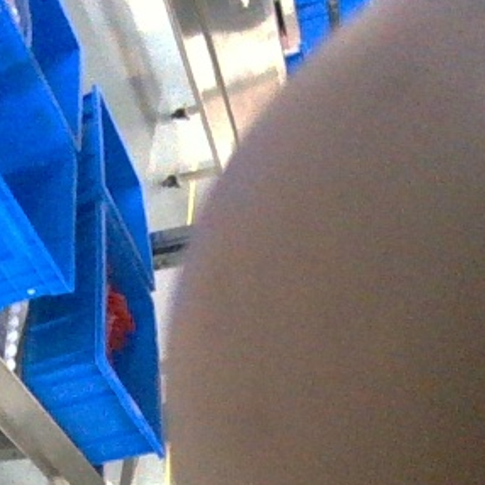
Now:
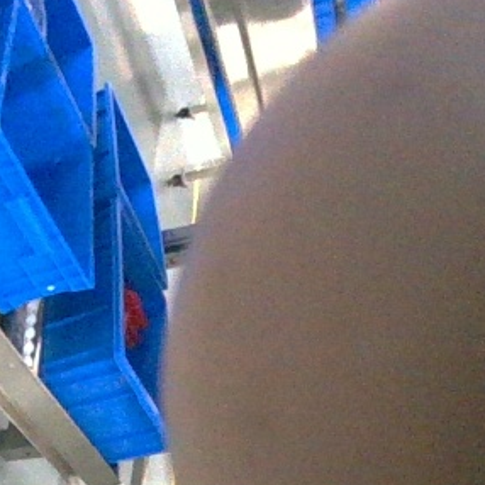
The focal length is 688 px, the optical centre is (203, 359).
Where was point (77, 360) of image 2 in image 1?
[59, 362]
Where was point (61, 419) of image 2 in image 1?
[44, 421]
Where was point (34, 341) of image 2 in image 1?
[17, 344]
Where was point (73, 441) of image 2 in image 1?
[57, 443]
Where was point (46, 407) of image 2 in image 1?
[29, 409]
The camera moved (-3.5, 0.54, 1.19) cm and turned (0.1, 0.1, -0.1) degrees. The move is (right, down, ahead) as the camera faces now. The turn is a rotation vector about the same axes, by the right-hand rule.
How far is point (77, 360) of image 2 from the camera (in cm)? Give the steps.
Same point in image 1: (59, 362)
Lens distortion: small
Corrected for the turn = (59, 362) rotated by (-0.1, -0.1, 0.1) degrees = (58, 363)
Disparity in x = 58 - 77 = -19 px
Pixels from centre = 58 - 203 = -145 px
Depth = (focal length · move right - pixels from centre · move ahead) / disparity = (688 · (-3.5) - (-145) · 1.19) / (-19) = (-2408 - (-172.55)) / (-19) = -2235.45 / (-19) = 117.7 cm
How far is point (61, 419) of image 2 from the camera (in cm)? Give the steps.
Same point in image 1: (44, 421)
Lens distortion: small
Corrected for the turn = (44, 421) rotated by (-0.1, -0.1, 0.1) degrees = (43, 422)
Disparity in x = 43 - 61 = -18 px
Pixels from centre = 43 - 203 = -160 px
Depth = (focal length · move right - pixels from centre · move ahead) / disparity = (688 · (-3.5) - (-160) · 1.19) / (-18) = (-2408 - (-190.4)) / (-18) = -2217.6 / (-18) = 123.2 cm
